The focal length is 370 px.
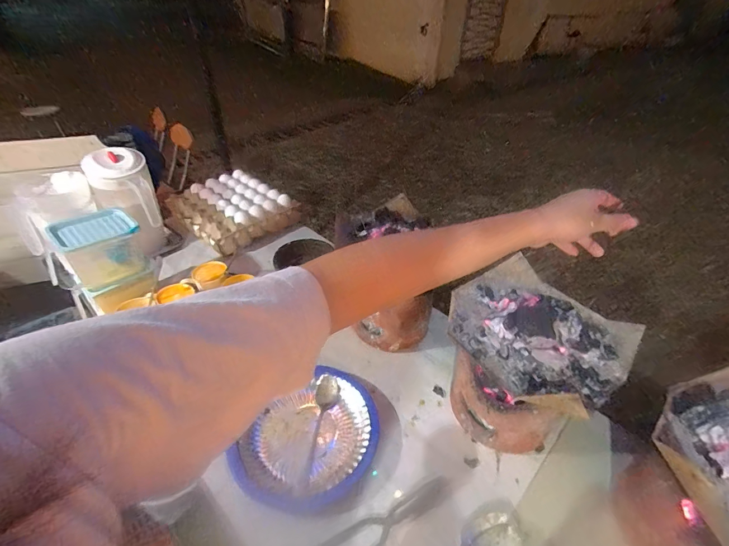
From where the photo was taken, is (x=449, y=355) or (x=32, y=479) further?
(x=449, y=355)

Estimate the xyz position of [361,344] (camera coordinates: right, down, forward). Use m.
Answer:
(-0.006, 0.158, 0.824)

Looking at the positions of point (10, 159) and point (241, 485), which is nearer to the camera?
point (241, 485)

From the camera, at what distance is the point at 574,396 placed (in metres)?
0.452

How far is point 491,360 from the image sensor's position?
0.537 metres

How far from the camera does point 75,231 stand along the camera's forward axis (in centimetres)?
78.1

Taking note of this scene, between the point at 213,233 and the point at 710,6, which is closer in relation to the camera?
the point at 710,6

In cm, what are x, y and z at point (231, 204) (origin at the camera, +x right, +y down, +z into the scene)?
(-39.3, -20.2, 109.7)

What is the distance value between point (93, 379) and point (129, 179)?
0.881 metres

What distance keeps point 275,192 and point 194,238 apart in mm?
277

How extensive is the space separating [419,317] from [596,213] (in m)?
0.424

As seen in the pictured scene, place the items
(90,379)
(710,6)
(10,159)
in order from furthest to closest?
(10,159)
(710,6)
(90,379)

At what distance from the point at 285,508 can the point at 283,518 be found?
0.013 metres

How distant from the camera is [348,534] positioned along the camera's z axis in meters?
0.558

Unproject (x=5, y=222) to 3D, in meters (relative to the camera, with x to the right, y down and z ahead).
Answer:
(-1.243, -0.175, 1.288)

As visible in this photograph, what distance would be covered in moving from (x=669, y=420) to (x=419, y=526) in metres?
0.376

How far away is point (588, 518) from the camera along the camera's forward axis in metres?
0.571

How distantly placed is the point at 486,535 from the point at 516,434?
0.153 m

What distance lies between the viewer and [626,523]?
55.4cm

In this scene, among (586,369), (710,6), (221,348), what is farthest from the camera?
(710,6)

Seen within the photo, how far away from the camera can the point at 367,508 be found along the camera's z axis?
584mm

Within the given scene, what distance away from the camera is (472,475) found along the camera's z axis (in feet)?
2.045

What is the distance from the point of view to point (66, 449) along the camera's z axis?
169 millimetres
